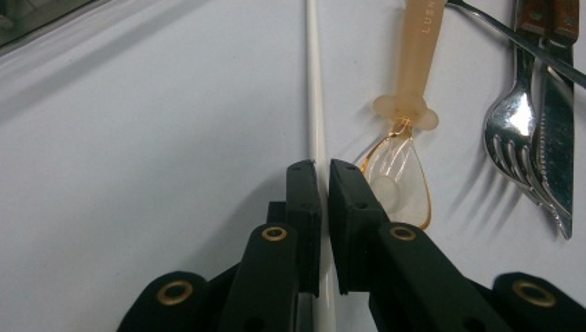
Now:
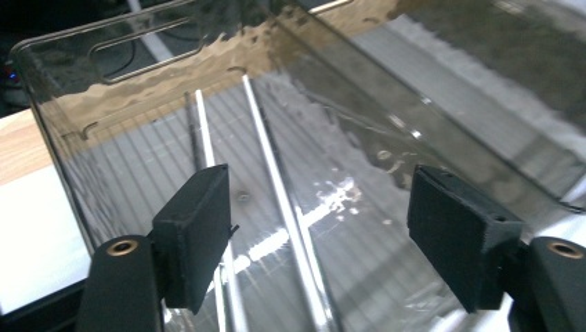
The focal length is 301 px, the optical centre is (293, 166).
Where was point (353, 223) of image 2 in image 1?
out of view
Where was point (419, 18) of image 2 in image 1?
out of view
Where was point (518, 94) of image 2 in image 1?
out of view
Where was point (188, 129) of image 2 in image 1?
out of view
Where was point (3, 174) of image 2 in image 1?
out of view
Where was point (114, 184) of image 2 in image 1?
out of view
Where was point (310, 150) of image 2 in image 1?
out of view
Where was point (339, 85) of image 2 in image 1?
out of view
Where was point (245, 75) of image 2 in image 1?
out of view
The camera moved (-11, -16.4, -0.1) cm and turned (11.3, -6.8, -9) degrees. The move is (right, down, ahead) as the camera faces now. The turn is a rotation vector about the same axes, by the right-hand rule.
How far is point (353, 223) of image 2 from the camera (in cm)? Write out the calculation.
In image 1: out of view, so can't triangulate
Depth: about 20.8 cm
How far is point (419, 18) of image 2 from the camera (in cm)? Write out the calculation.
In image 1: out of view, so can't triangulate
Depth: about 31.7 cm
